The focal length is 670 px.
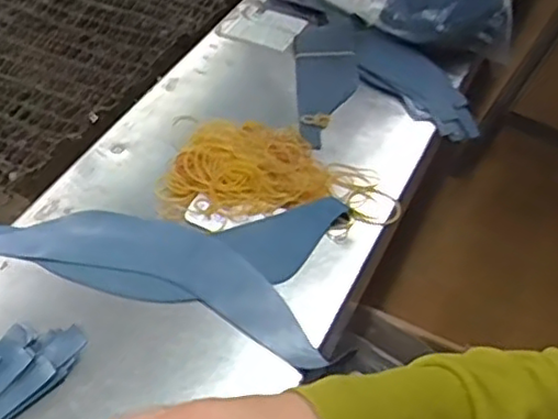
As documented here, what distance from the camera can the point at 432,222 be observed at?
1998 millimetres

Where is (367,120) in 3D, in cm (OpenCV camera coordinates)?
(8.2, -8.5, 69.3)

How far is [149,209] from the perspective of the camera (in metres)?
0.558

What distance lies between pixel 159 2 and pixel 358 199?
0.412 meters

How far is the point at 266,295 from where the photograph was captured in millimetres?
516

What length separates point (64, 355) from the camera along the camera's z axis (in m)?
0.431

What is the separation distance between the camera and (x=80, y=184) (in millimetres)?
562

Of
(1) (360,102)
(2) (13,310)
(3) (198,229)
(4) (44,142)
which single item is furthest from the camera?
(1) (360,102)

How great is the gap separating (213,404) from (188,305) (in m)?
0.203

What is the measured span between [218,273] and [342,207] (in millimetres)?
133

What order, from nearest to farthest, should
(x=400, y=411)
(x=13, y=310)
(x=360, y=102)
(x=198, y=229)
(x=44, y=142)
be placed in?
(x=400, y=411)
(x=13, y=310)
(x=198, y=229)
(x=44, y=142)
(x=360, y=102)

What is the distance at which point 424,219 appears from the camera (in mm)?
1990

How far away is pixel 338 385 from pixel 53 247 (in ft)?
0.957

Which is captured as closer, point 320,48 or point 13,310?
point 13,310

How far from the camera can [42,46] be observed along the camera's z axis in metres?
0.760

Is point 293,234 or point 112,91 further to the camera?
point 112,91

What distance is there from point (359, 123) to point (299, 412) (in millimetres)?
438

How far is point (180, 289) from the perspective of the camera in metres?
0.502

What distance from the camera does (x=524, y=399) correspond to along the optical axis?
34.3cm

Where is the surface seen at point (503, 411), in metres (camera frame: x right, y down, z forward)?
(0.103, 0.096, 0.332)

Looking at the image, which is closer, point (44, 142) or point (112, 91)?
point (44, 142)

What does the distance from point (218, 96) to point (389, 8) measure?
197 mm

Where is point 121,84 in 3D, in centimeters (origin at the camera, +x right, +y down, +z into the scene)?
(-17.0, -13.4, 71.8)
